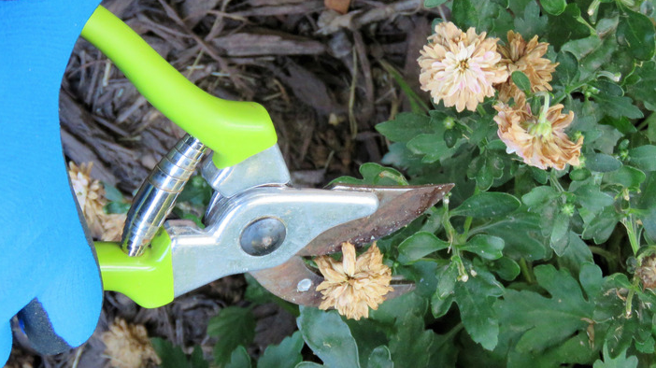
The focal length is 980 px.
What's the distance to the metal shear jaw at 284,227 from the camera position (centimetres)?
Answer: Approximately 31.1 cm
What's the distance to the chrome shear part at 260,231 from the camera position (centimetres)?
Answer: Approximately 30.8 cm
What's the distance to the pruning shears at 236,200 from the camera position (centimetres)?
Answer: Approximately 30.6 cm
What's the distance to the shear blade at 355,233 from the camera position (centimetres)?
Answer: Approximately 32.8 cm
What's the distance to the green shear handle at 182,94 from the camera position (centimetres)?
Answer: Approximately 29.0 cm
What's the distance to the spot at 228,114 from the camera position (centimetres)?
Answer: Approximately 29.4 cm
